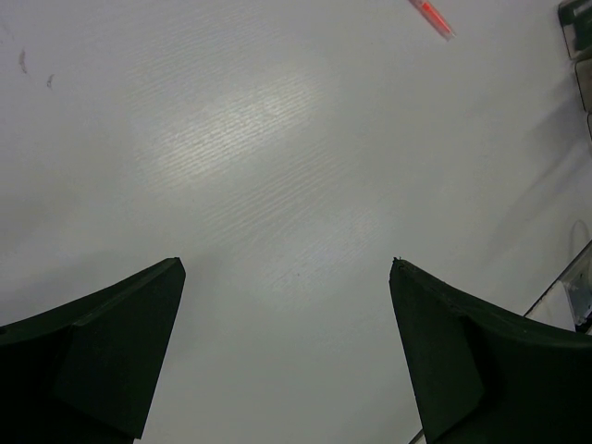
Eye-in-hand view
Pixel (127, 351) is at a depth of 4 inches.
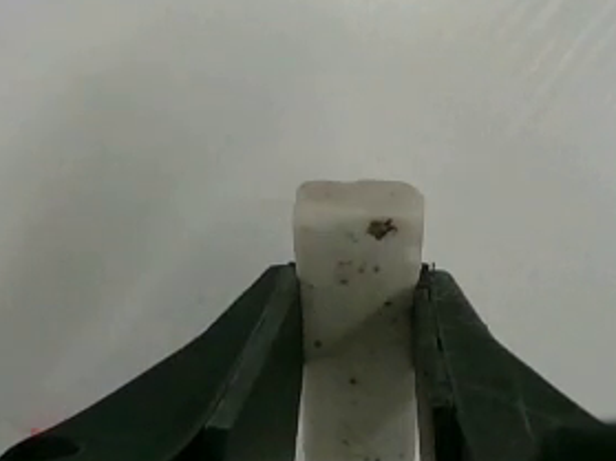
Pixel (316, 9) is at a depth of 9 inches.
